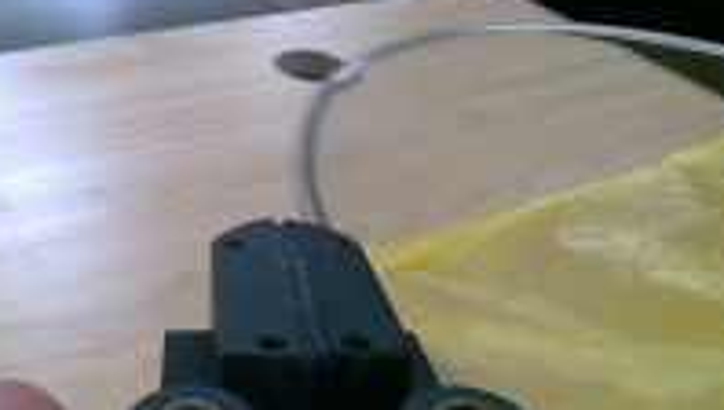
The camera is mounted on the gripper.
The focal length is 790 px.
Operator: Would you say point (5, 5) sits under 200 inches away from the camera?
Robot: yep
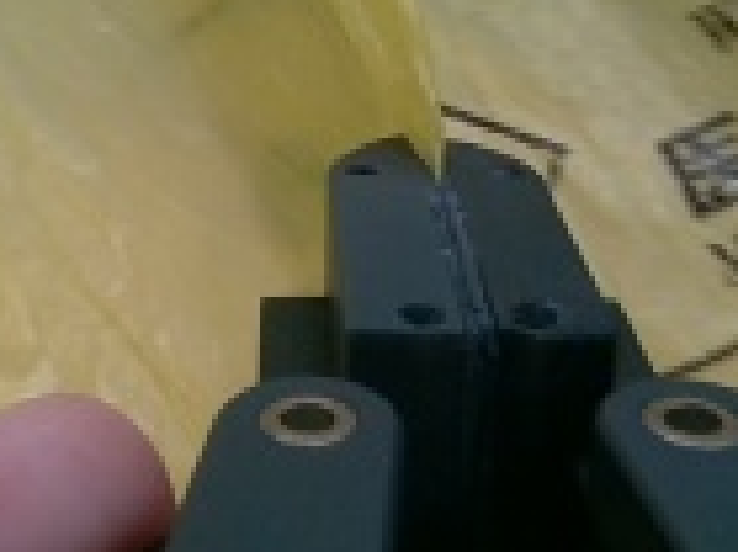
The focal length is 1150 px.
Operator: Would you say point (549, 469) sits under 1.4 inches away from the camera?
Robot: nope
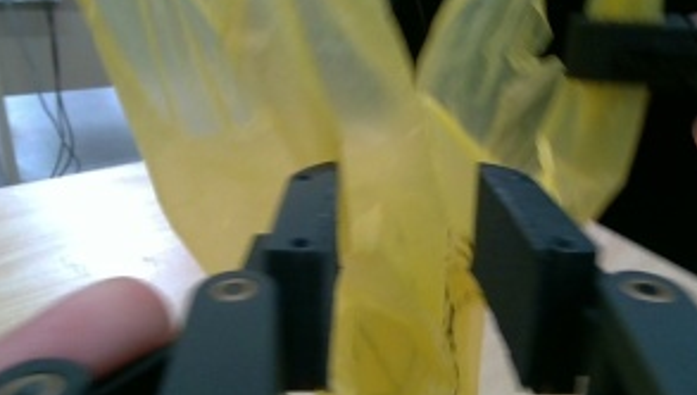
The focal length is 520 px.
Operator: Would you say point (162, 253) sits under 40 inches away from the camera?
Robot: yep
